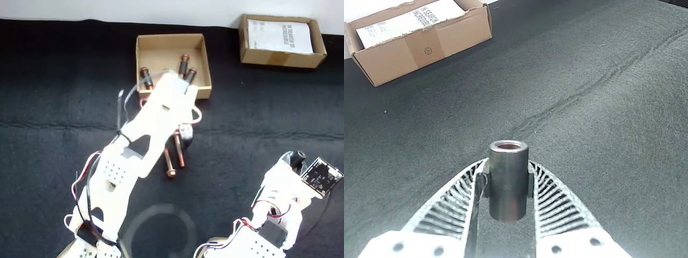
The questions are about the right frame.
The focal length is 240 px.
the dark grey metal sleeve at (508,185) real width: 2 centimeters.
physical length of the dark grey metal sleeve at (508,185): 4 centimeters.
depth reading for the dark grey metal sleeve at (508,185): 12 centimeters.
